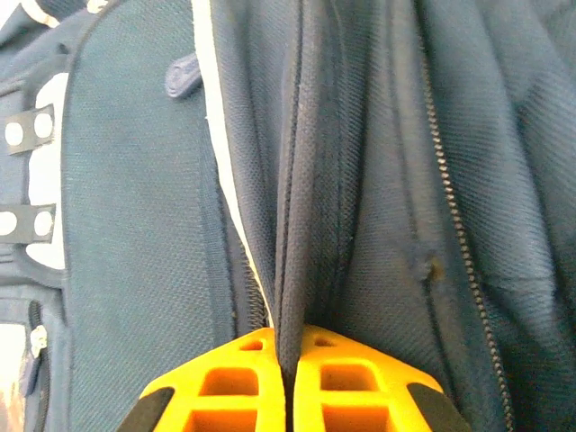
the depth at the surface at (411,310) (millimetres)? A rough figure will do. Tell me briefly.
Answer:
Maybe 82 mm.
the depth at the surface at (368,418) (millimetres)? A rough figure will do. Tell me briefly.
Answer:
Somewhere near 59 mm.
Not the pixel distance, the real one: how far is the surface at (411,310) from the surface at (149,396) (millimetres)? A rough figure will do. Tell me briefly.
Answer:
It's about 58 mm.
Determine whether the surface at (238,66) is positioned at a distance of less than 150 mm from the camera. (Y/N)
Answer:
Y
Report the depth value at the surface at (149,396). (in millimetres) A rough figure will do. Tell me briefly.
Answer:
It's about 61 mm away.
